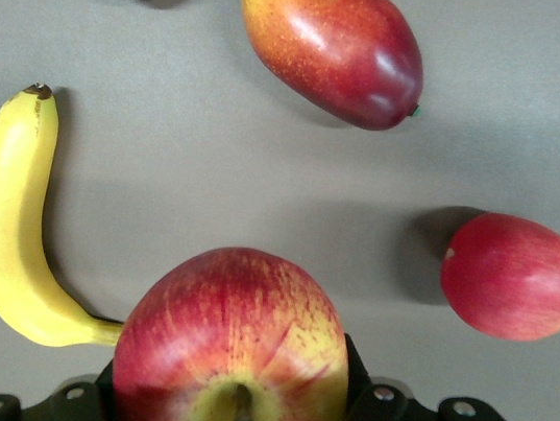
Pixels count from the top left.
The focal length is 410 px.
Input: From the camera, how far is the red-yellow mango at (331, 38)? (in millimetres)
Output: 207
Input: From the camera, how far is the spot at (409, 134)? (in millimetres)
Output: 274
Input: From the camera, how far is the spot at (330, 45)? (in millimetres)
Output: 208
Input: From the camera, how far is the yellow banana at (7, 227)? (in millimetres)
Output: 258
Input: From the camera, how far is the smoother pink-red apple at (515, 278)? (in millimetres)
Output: 225
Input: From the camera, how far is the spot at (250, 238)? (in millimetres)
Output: 294
